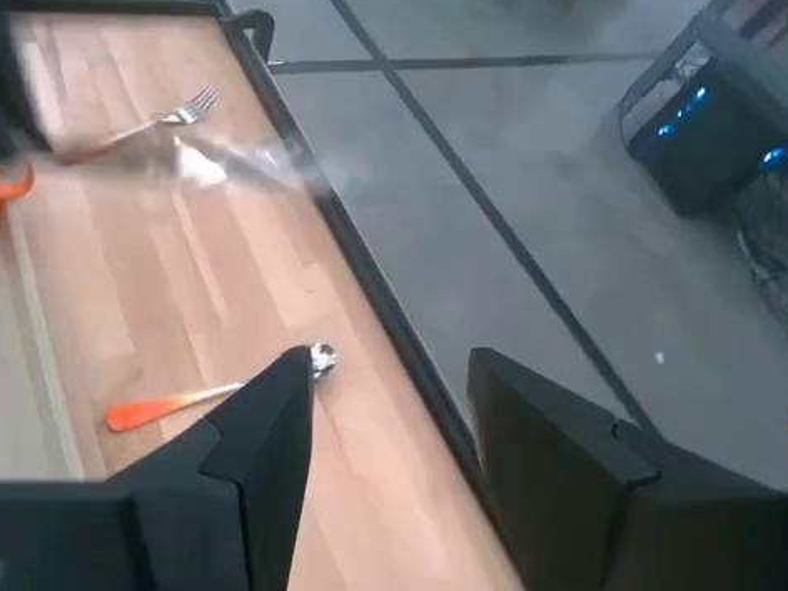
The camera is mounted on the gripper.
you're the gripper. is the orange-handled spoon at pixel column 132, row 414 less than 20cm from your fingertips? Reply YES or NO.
NO.
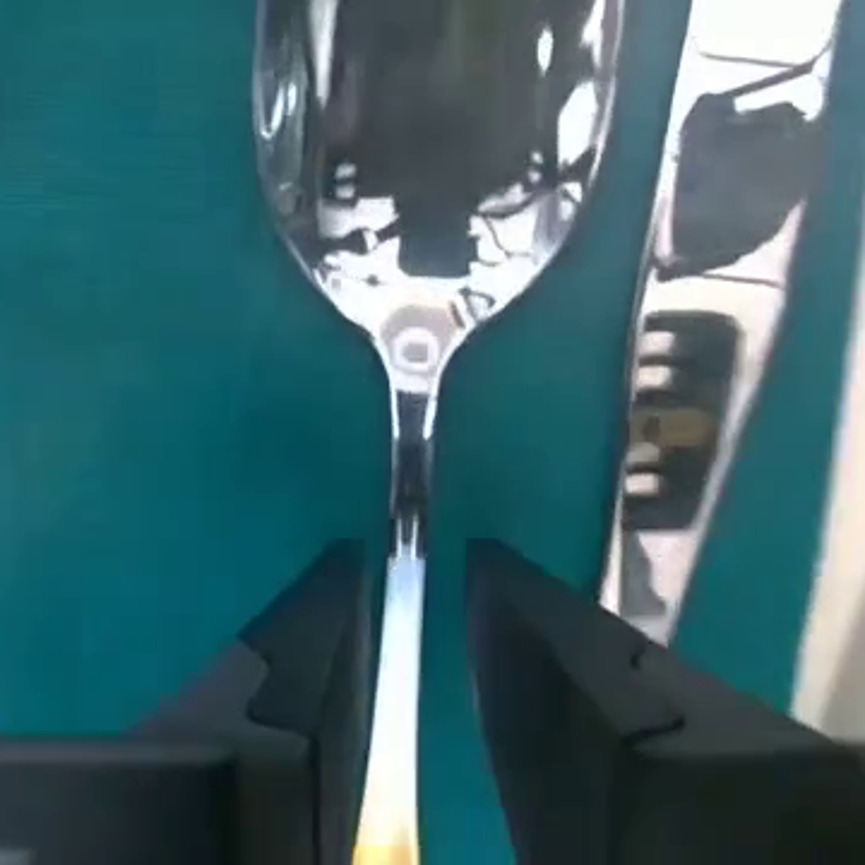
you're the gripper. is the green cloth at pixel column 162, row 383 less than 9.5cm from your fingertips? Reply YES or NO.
YES.
